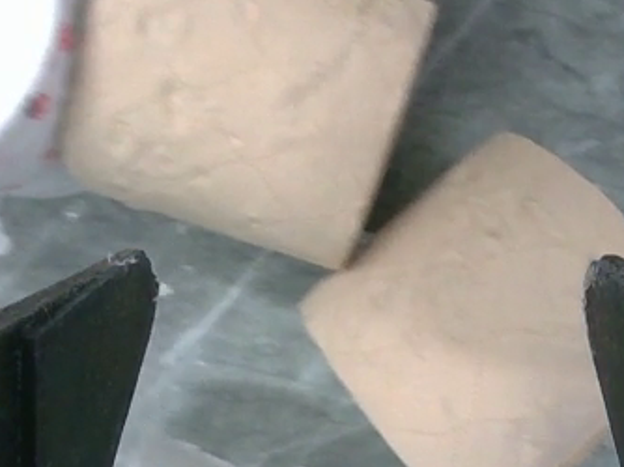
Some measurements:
Shifting the gripper to the camera's left: is that moving closer to the tan roll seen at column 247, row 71?
=> yes
Which way should the gripper move sideways to bump into the tan roll, left or right, from the camera's view?
=> left
